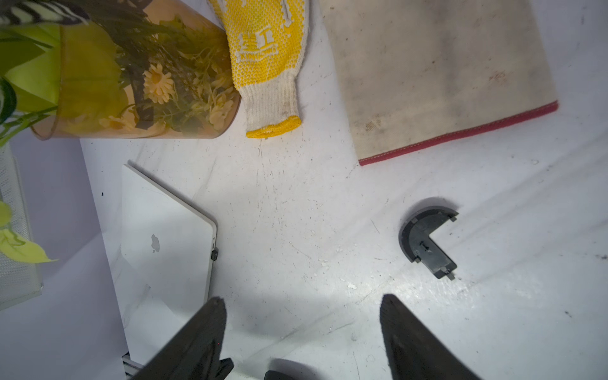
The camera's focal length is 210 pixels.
How far is the red hem laterally from where the fingertips are, in cm? Format: JSON Count right as positive.
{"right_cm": 15.3}
Looking through the gripper camera, what's the vertical distance between the gripper's aim line and the red hem, in cm? Format: JSON Count down as positive.
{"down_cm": -6.5}
tcp to the red hem along the approach axis, how far
Give it in cm. Format: JSON
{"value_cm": 8.2}
